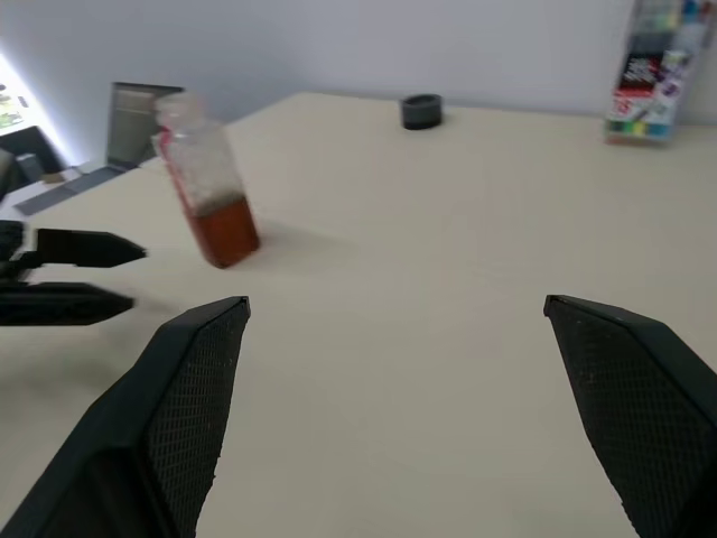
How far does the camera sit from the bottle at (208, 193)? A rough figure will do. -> 15 in
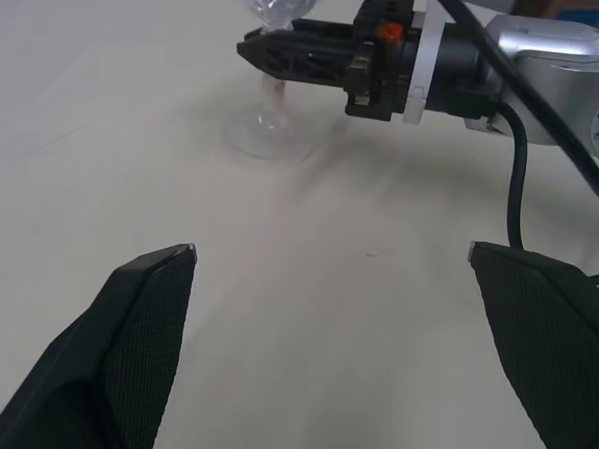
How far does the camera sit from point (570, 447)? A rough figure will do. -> 3 in
